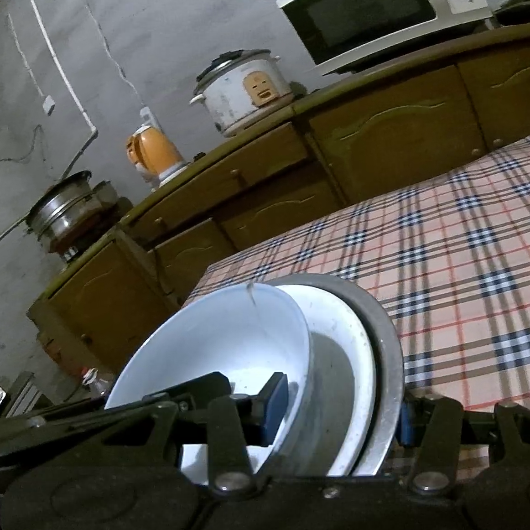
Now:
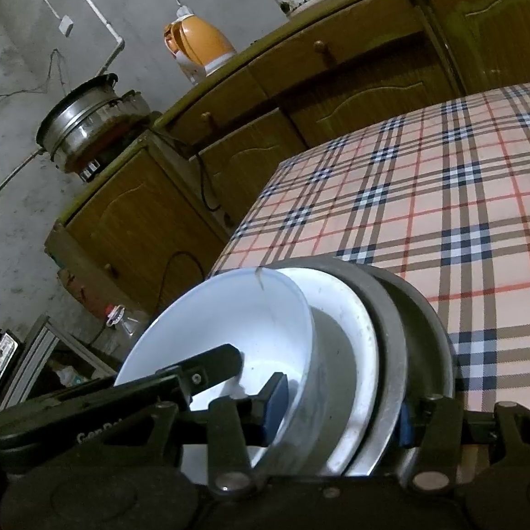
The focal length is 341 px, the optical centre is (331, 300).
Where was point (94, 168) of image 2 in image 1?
[73, 253]
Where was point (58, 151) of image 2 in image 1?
[44, 235]
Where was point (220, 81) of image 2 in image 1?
[168, 194]
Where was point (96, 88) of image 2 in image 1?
[74, 184]
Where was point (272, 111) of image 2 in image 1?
[206, 220]
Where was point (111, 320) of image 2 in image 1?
[86, 380]
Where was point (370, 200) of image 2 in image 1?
hidden
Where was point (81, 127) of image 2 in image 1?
[63, 218]
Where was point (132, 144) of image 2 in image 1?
[104, 236]
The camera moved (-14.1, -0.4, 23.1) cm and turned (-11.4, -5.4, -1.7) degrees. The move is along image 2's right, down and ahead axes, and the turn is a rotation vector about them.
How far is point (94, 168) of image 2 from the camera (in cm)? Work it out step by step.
In image 1: (73, 253)
Lens distortion: too large to triangulate
Depth ≈ 81.0 cm
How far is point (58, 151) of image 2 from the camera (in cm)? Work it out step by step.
In image 1: (44, 235)
Lens distortion: too large to triangulate
Depth ≈ 74.6 cm
